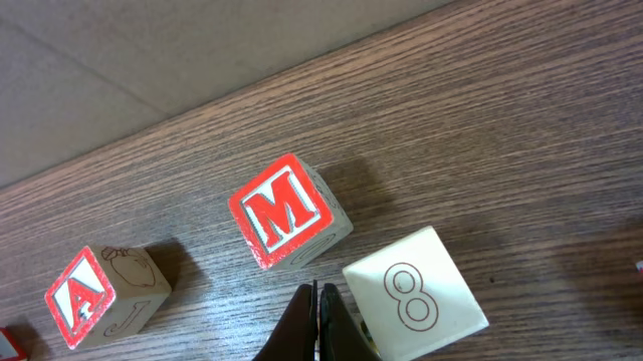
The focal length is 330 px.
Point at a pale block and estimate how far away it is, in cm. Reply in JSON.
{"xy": [418, 306], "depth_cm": 8.9}
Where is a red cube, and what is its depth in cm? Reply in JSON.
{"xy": [288, 215], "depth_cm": 10.8}
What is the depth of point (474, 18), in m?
0.138
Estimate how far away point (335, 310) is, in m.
0.074
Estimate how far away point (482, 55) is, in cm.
13.3
